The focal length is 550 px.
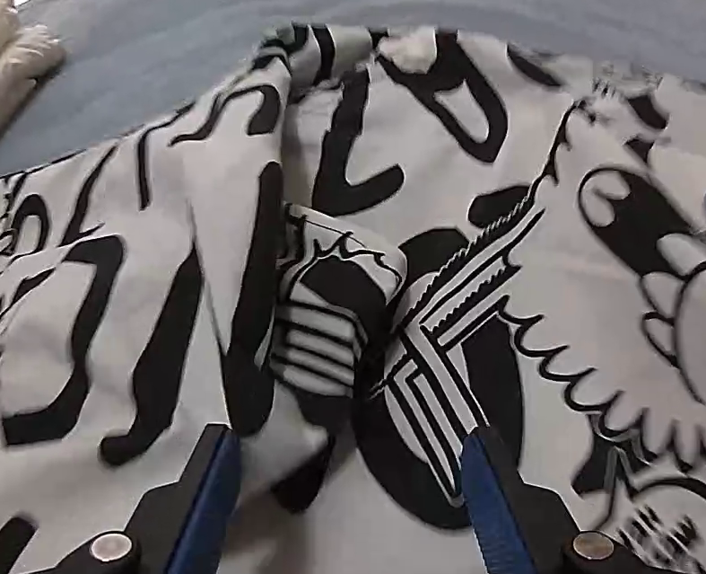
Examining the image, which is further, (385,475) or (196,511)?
(385,475)

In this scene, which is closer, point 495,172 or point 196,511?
point 196,511

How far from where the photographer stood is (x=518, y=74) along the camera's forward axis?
0.262 metres

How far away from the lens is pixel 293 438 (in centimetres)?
15.6

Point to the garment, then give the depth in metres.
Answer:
(597, 273), 0.181 metres

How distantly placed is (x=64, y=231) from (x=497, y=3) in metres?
0.406

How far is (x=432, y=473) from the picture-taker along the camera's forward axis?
0.525 feet

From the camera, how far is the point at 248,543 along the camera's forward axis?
15.5cm

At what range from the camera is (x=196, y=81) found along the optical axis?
45.9cm

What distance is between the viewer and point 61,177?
340mm

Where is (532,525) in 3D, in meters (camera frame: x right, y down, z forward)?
(0.030, 0.039, 0.081)

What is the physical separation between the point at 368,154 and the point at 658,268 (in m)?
0.147

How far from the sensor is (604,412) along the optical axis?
0.502 feet

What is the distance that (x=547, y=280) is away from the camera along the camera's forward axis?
0.612 ft

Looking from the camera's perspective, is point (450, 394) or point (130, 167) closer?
point (450, 394)

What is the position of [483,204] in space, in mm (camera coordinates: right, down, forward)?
(54, -34, 220)

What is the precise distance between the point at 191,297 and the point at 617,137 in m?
0.186

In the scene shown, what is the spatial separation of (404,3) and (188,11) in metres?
0.280
